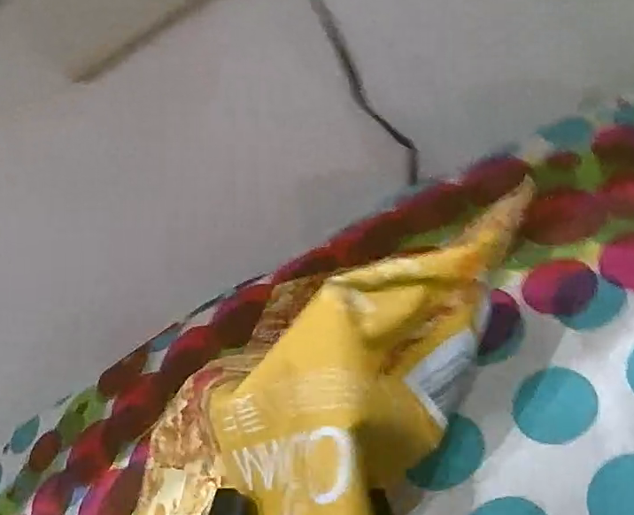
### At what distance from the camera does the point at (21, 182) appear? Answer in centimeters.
It's about 20.3 centimeters away.

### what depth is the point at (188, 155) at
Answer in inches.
Looks like 8.5 inches.

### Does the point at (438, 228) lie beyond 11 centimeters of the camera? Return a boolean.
true

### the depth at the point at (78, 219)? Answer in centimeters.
It's about 21.8 centimeters away.

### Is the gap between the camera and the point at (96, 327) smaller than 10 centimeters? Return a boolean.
false

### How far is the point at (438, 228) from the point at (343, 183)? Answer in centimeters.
4.8 centimeters

